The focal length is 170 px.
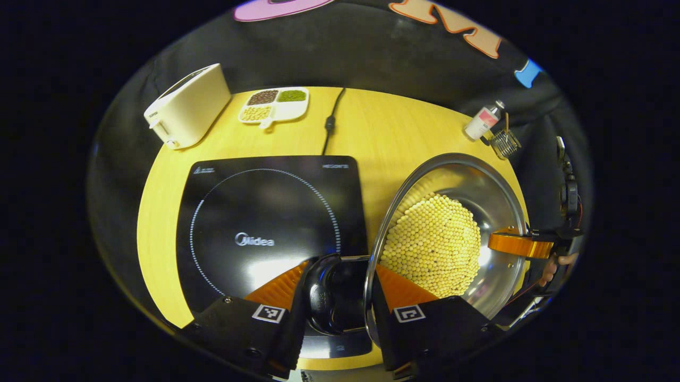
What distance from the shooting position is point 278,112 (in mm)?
293

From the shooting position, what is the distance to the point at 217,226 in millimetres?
168

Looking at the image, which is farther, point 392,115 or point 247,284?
point 392,115

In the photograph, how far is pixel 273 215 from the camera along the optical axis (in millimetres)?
185

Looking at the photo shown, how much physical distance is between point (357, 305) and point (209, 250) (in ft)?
0.629

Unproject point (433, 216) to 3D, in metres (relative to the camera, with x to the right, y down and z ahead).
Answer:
(0.119, 0.033, 0.193)

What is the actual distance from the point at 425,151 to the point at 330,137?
0.197 meters

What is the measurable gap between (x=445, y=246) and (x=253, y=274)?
0.770 feet

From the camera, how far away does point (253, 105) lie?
0.295m

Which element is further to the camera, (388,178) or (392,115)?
(392,115)

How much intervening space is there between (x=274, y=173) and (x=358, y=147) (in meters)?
0.155

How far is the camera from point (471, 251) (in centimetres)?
17.8

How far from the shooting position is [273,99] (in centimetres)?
30.9

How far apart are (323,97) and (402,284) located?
42.2 cm

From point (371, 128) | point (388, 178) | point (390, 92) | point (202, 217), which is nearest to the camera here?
point (202, 217)

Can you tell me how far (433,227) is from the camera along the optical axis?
187 mm

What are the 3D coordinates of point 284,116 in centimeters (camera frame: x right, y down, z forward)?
(-11.1, -17.5, 29.1)

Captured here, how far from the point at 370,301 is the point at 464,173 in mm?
192

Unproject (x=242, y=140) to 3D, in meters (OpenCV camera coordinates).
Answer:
(-0.187, -0.116, 0.270)

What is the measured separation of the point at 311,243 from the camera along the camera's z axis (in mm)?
179

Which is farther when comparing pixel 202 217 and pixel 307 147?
pixel 307 147

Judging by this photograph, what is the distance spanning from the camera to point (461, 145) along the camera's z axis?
350 millimetres

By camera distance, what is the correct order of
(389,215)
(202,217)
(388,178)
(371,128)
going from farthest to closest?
(371,128)
(388,178)
(202,217)
(389,215)
